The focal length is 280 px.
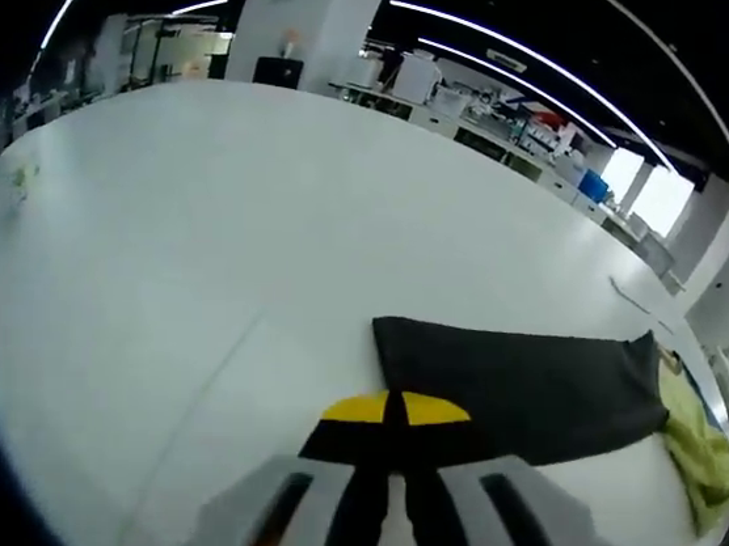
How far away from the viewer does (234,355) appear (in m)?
0.120

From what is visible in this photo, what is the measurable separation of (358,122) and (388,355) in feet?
2.048

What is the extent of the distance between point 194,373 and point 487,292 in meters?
0.215

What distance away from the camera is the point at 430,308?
182 mm

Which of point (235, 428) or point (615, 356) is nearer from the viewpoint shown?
point (235, 428)

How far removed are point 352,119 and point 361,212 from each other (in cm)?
49.0

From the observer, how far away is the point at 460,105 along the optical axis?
1905mm

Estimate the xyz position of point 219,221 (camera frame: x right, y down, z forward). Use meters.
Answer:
(-0.113, -0.039, 0.191)

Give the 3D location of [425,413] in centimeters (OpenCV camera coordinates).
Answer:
(2.1, 5.1, 9.0)

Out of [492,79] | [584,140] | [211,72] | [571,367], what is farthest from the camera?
[492,79]

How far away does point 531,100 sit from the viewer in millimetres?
4872

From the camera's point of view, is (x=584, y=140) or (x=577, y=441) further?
(x=584, y=140)

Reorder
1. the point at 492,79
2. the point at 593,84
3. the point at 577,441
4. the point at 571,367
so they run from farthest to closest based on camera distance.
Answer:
the point at 492,79 → the point at 593,84 → the point at 571,367 → the point at 577,441

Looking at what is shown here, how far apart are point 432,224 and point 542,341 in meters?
0.159

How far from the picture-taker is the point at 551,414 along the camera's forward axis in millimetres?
130

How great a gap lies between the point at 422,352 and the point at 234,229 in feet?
0.515

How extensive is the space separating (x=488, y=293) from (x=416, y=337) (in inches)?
3.71

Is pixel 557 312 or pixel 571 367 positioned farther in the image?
pixel 557 312

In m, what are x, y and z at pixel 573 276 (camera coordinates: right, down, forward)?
(0.288, 0.005, 0.303)

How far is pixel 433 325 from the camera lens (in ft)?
0.552

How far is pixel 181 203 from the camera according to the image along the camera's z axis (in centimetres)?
19.5

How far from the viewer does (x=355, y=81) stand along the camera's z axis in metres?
1.962

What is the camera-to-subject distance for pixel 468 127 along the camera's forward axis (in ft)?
6.430
